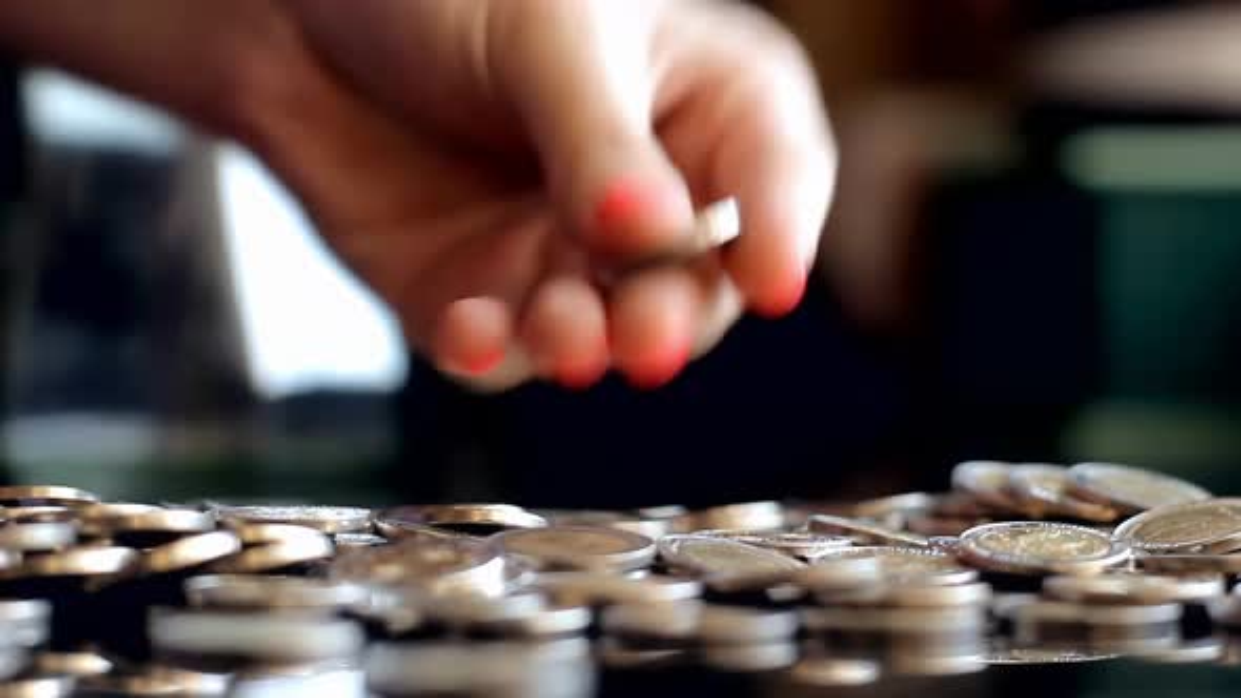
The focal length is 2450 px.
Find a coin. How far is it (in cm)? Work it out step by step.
Pixel: (255, 635)
Edges: (148, 629), (364, 640)
Size in the image = sqrt((364 - 148)^2 + (640 - 629)^2) = 216 px
Physical size ≈ 2.6 cm
Distance = focal length * physical size / size in the image = 2450 * 2.6 / 216 = 29.5 cm
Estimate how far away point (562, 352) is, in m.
0.37
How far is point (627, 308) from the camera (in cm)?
37.6
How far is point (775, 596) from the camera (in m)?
0.32
